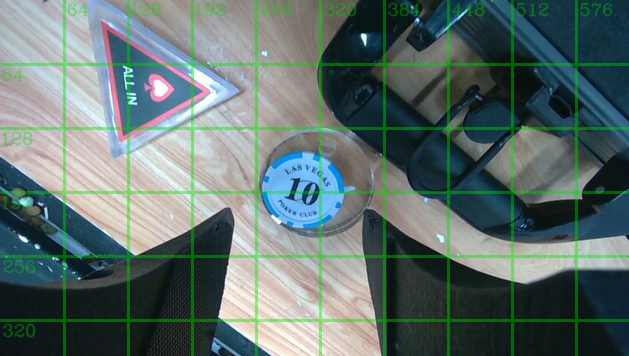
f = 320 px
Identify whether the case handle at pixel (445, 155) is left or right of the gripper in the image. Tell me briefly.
Right, no doubt.

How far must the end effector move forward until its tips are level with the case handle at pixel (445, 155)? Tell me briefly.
1.3 cm forward.

